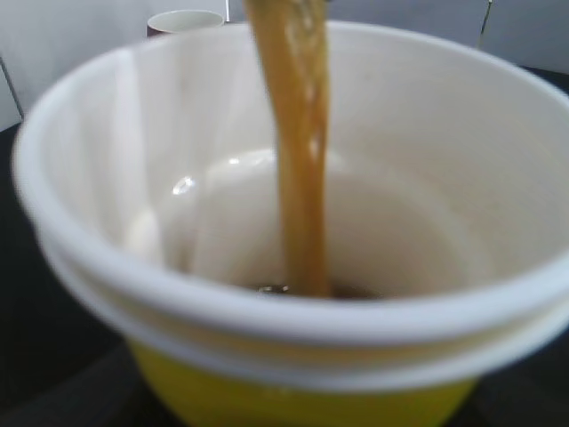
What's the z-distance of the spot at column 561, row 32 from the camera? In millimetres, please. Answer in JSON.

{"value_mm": 532}

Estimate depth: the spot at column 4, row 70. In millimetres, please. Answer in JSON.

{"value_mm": 415}

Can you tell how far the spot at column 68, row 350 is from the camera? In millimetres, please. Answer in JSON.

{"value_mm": 239}

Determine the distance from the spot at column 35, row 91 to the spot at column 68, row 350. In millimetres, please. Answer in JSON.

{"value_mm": 316}

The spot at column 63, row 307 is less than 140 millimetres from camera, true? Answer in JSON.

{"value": false}

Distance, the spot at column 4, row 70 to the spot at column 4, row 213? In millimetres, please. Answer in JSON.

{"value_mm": 167}

